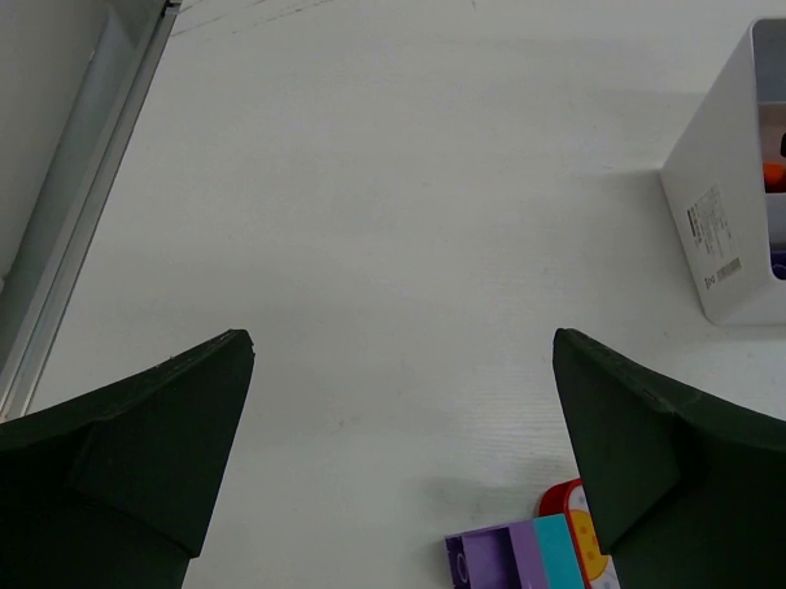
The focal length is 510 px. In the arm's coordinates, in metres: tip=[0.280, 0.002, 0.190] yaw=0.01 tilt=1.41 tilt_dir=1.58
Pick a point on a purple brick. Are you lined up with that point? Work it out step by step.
Purple brick: pixel (500, 557)
Going straight down, the gripper lands at: (403, 461)
Offset right in the picture: about 0.047 m
Offset up in the picture: about -0.053 m
Picture right, in the arm's axes = (cos(yaw), sin(yaw)) = (cos(0.01), sin(0.01)) = (1.000, 0.010)
Picture up, in the arm's axes = (-sin(yaw), cos(yaw)) = (-0.010, 1.000)
Move = offset right * picture right + offset up * picture up = 0.047 * (1.000, 0.010) + (-0.053) * (-0.010, 1.000) = (0.048, -0.053) m
Target = tip + move = (0.280, 0.002) + (0.048, -0.053) = (0.328, -0.051) m
Distance to move = sqrt(0.048^2 + (-0.053)^2) = 0.072 m
Lined up (within 0.02 m)? 0.072 >= 0.02, so no
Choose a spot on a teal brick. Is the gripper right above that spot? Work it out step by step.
Teal brick: pixel (558, 548)
Going straight down, the gripper lands at: (403, 461)
Offset right in the picture: about 0.079 m
Offset up in the picture: about -0.050 m
Picture right, in the arm's axes = (cos(yaw), sin(yaw)) = (cos(0.01), sin(0.01)) = (1.000, 0.010)
Picture up, in the arm's axes = (-sin(yaw), cos(yaw)) = (-0.010, 1.000)
Move = offset right * picture right + offset up * picture up = 0.079 * (1.000, 0.010) + (-0.050) * (-0.010, 1.000) = (0.080, -0.049) m
Target = tip + move = (0.280, 0.002) + (0.080, -0.049) = (0.360, -0.047) m
Distance to move = sqrt(0.080^2 + (-0.049)^2) = 0.094 m
Lined up (within 0.02 m)? 0.094 >= 0.02, so no
